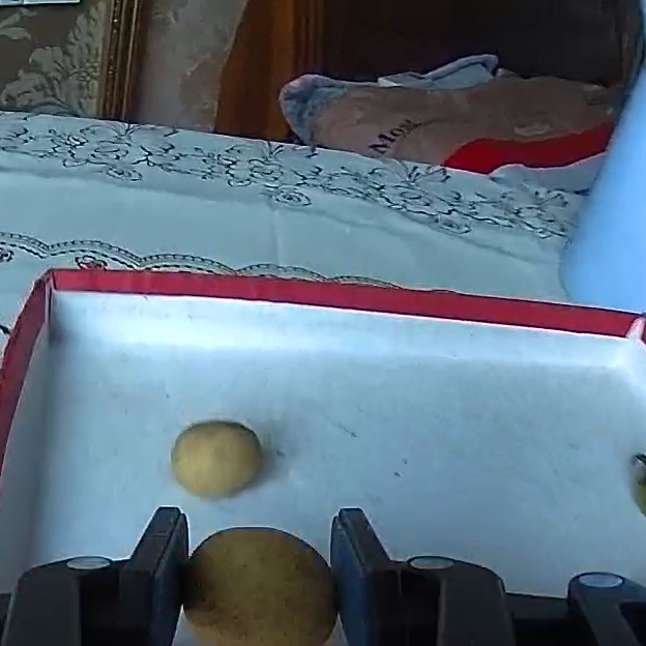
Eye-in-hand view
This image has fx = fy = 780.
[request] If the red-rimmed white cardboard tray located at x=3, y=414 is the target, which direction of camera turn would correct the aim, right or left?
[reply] Left.
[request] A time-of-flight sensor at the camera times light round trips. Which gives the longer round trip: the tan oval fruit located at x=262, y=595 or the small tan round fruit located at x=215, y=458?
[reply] The small tan round fruit.
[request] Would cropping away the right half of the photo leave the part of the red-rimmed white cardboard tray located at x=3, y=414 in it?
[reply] Yes.
